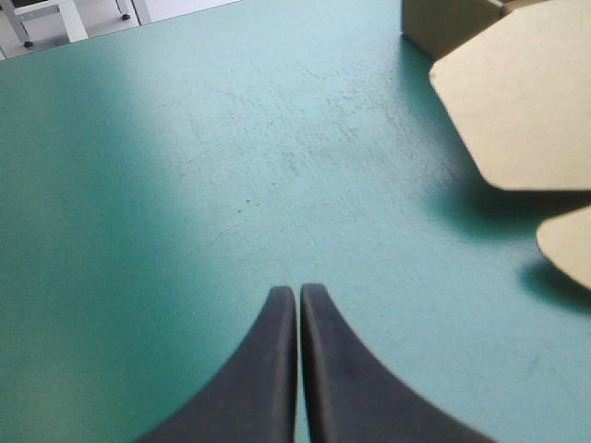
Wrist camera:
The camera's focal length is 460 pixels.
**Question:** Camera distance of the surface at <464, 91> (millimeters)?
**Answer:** It's about 390 mm away.

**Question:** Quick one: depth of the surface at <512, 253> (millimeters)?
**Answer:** Estimated at 343 mm.

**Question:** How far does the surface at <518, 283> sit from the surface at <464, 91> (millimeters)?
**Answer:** It comes to 165 mm.

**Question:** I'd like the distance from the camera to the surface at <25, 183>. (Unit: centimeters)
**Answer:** Depth: 45.6 cm.

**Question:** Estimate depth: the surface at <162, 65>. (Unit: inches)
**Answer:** 23.9 in, roughly.

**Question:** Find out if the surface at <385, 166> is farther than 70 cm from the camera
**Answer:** No

